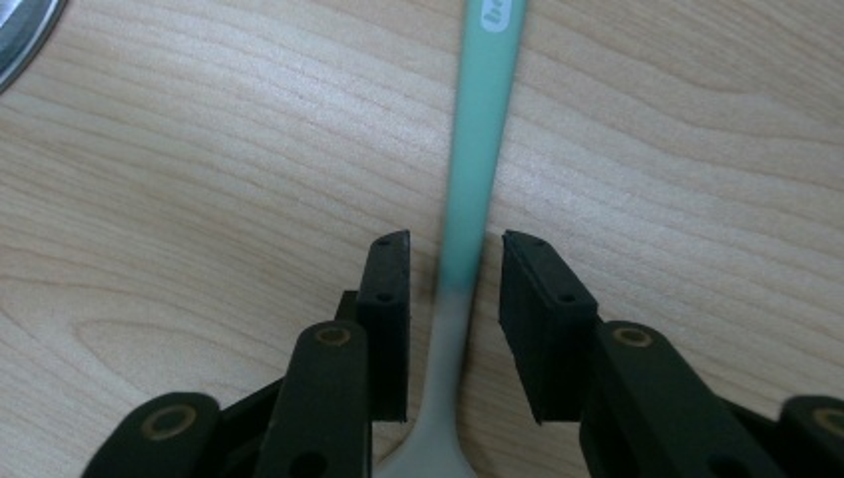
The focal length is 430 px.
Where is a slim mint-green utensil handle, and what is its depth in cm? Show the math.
Pixel: (476, 174)
Endpoints: (453, 139), (498, 147)
Size in pixels = sqrt((498 - 453)^2 + (147 - 139)^2) = 46 px
True size: about 1.2 cm
Depth = focal length * true size / size in pixels = 430 * 1.2 / 46 = 11.2 cm
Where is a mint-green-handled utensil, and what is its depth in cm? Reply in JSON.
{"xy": [428, 455], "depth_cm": 11.5}
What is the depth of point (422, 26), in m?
0.113
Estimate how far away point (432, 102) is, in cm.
11.4
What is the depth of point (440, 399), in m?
0.115
